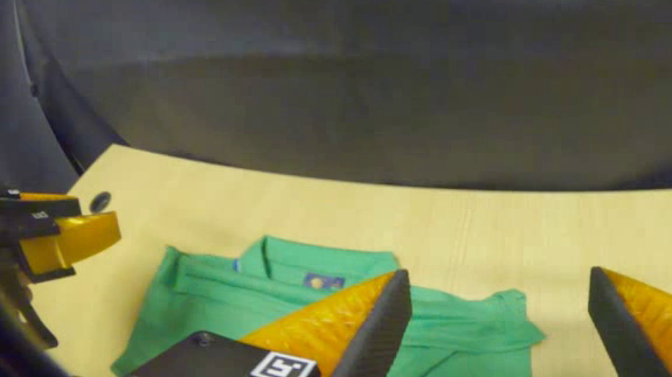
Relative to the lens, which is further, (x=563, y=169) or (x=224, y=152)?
(x=224, y=152)

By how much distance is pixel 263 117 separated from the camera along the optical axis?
413 millimetres

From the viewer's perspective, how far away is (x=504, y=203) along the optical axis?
0.360 metres

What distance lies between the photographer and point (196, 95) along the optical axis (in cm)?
43.3

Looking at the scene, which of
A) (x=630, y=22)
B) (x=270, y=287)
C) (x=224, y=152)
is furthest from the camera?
(x=224, y=152)

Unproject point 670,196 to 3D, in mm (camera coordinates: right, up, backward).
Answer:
(339, -29, -280)

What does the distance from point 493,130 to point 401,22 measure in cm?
13.8

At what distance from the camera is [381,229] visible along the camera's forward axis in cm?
38.4

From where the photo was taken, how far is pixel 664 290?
22.0cm

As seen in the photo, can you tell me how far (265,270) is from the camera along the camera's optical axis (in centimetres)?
36.9

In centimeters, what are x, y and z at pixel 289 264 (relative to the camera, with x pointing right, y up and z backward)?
(-5.2, -8.6, -37.3)

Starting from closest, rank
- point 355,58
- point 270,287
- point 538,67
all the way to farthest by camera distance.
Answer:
point 538,67 → point 355,58 → point 270,287

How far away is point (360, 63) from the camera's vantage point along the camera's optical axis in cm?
30.6

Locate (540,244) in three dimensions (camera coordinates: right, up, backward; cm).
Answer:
(18.2, -6.6, -30.9)

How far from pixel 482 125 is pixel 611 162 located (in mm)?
142

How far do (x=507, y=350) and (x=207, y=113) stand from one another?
1.402 ft

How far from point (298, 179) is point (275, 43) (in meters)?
0.200

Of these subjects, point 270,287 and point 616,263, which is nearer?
point 616,263

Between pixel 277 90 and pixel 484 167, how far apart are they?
0.229 metres

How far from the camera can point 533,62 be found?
9.48 inches

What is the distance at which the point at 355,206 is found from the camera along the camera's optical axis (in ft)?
1.370

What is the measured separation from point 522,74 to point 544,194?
0.166 metres
